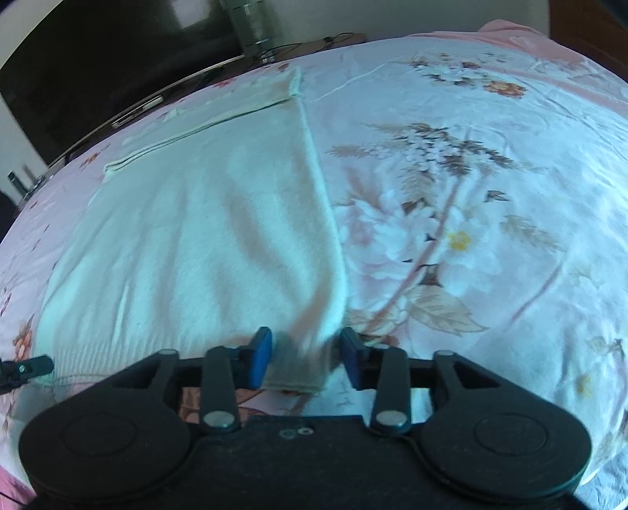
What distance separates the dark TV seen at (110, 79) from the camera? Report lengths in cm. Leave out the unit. 81.2
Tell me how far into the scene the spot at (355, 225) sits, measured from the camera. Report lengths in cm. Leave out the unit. 20.6
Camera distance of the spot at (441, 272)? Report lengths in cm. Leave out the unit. 16.7
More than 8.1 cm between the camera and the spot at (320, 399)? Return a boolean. true
